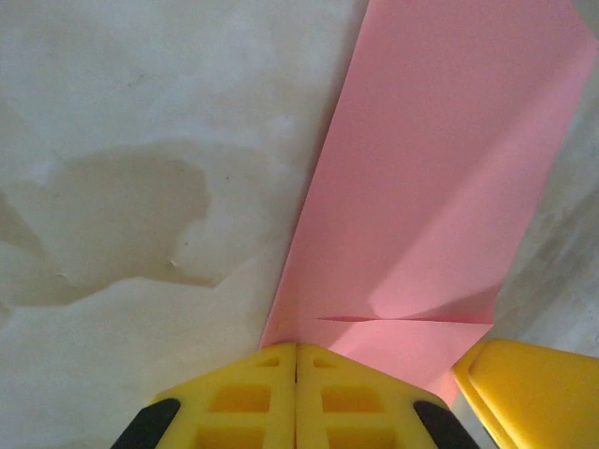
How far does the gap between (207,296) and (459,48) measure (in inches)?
3.33

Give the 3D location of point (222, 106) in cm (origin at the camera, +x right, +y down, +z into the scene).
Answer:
(-1.3, -2.2, 6.6)

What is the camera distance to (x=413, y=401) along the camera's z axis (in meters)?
0.063

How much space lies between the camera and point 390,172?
0.091 metres

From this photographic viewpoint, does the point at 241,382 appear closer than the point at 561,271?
Yes

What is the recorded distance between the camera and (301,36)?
0.228 feet

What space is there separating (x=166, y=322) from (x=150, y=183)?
2.8 cm

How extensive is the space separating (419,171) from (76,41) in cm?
7.9

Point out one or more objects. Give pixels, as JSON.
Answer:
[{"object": "long band", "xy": [430, 168]}]

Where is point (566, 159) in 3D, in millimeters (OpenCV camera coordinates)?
(101, -25, 134)

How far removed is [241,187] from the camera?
7.3 cm

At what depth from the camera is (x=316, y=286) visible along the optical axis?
0.296ft

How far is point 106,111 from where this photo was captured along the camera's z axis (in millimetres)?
57

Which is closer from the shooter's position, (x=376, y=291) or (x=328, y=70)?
(x=328, y=70)

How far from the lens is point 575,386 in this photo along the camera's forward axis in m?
0.089

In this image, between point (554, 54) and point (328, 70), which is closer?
point (328, 70)

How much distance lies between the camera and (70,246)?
0.060 metres

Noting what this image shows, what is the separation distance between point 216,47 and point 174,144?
1.8cm
